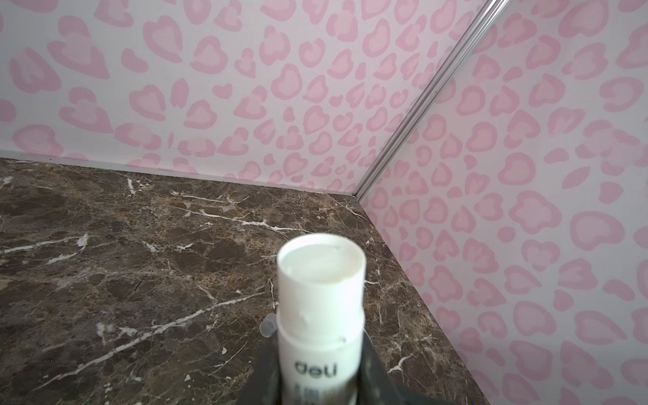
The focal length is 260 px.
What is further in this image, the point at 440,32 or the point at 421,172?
the point at 421,172

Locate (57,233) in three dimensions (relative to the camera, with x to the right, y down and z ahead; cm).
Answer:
(-37.6, 4.1, 35.4)

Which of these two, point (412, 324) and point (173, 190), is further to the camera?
point (412, 324)

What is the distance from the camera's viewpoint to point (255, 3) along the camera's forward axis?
1.429 ft

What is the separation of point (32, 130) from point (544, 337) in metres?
1.015

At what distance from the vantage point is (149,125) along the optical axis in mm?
486

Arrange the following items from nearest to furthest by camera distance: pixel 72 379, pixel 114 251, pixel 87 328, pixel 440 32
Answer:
pixel 72 379 → pixel 87 328 → pixel 114 251 → pixel 440 32

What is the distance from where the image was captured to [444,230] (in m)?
0.710

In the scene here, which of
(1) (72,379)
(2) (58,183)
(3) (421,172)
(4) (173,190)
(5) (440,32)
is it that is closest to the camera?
(1) (72,379)

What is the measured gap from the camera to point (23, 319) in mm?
281

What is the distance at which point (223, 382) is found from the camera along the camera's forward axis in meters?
0.338

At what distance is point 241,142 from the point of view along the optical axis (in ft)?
1.954

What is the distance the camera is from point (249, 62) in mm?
491

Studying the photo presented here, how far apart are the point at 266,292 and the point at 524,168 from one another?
60.7 cm

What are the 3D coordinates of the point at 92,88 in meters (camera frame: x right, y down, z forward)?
(-0.378, -0.175, 0.409)

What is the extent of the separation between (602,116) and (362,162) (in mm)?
529

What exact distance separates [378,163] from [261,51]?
0.493 metres

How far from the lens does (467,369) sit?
23.06 inches

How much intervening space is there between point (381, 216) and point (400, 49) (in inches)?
18.21

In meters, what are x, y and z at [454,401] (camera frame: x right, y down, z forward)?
(0.252, 0.359, 0.509)

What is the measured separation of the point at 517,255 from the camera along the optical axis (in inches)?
23.18

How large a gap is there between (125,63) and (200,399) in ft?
1.573

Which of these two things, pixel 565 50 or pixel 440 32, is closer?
pixel 565 50
